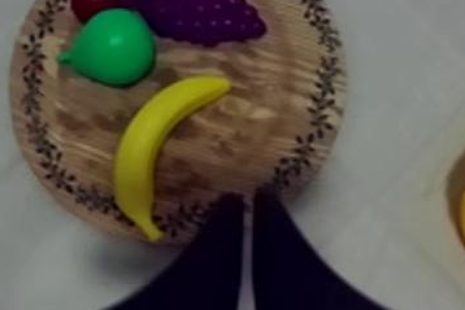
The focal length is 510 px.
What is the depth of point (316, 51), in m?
0.46
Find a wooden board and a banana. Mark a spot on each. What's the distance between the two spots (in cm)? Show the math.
Wooden board: pixel (251, 144), depth ≈ 43.2 cm
Banana: pixel (194, 91), depth ≈ 40.8 cm
Gap in the image plane ≈ 6.4 cm
Depth gap = 43.2 − 40.8 = 2.4 cm
Straight-line distance = √(gap in the image plane² + depth gap²) = √(6.4² + 2.4²) = 6.8 cm
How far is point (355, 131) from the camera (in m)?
0.45
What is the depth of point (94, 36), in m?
0.39
